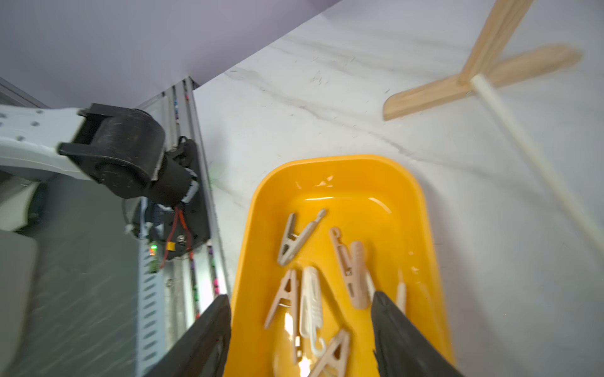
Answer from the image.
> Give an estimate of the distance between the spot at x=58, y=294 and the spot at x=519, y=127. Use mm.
667
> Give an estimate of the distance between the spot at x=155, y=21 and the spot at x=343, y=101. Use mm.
410
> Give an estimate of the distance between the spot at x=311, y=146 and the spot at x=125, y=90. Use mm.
487
